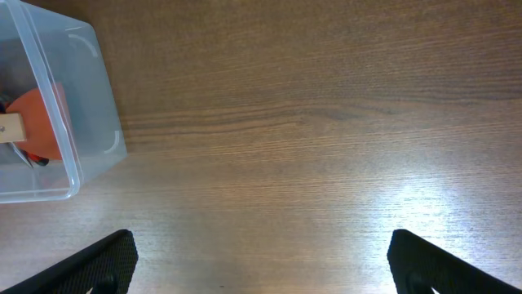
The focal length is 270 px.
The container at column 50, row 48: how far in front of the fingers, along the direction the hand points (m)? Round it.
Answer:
0.18 m or so.
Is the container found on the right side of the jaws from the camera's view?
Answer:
Nope
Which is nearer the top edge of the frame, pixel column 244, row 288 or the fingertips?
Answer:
The fingertips are closer to the top edge than pixel column 244, row 288.
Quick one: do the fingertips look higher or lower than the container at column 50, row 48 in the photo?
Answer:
In the photo, the fingertips appear lower than the container at column 50, row 48.
